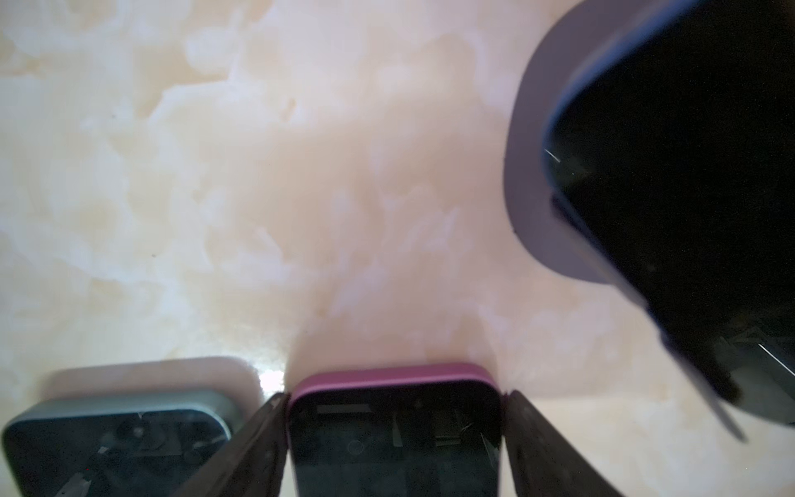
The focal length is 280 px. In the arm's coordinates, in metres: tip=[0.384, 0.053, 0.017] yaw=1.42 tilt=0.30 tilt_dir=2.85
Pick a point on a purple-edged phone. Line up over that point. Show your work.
Purple-edged phone: pixel (398, 430)
Going straight down, the gripper lands at: (392, 408)
Gap right in the picture ~ 0.002 m
Gap up in the picture ~ -0.005 m
Picture right, in the arm's axes = (cos(yaw), sin(yaw)) = (cos(1.42), sin(1.42)) = (0.150, 0.989)
Picture up, in the arm's axes = (-sin(yaw), cos(yaw)) = (-0.989, 0.150)
Move = gap right * picture right + gap up * picture up = 0.002 * (0.150, 0.989) + (-0.005) * (-0.989, 0.150) = (0.005, 0.001) m
Target = tip + move = (0.384, 0.053) + (0.005, 0.001) = (0.389, 0.054) m
Distance to move = sqrt(0.005**2 + 0.001**2) = 0.005 m
Lined up before the move (within 0.02 m)? 0.005 < 0.02, so yes
